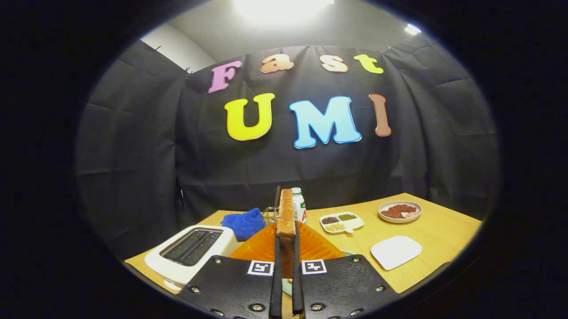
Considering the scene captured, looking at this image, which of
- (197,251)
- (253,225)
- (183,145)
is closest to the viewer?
(197,251)

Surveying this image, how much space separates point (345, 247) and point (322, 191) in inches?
16.61

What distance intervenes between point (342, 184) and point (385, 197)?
329 mm

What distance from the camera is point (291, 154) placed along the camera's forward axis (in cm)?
77.9

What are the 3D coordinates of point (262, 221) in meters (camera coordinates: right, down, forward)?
(-0.101, 0.248, 0.513)

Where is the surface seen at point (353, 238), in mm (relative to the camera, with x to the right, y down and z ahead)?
(227, 291, 410)

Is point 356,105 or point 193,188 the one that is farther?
point 193,188

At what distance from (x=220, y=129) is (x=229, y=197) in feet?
1.615

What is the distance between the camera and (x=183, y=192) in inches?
34.60

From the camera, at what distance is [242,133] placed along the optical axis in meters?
0.811

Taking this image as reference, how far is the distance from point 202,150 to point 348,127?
0.911m

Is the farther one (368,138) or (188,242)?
(368,138)

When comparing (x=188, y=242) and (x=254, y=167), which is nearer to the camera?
(x=188, y=242)

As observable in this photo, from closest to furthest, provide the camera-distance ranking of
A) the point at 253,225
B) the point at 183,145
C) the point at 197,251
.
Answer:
the point at 197,251, the point at 253,225, the point at 183,145

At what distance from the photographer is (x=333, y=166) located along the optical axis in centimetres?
74.9

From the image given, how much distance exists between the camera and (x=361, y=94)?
71.1 cm

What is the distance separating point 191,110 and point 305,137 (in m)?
0.879

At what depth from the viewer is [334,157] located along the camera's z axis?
74.4 centimetres

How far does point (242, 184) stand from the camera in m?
0.819

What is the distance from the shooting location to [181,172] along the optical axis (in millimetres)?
872

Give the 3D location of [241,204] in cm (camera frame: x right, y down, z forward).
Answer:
(-28.7, 27.4, 82.5)

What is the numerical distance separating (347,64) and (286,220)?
1.139m

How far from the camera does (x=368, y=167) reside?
2.415 feet
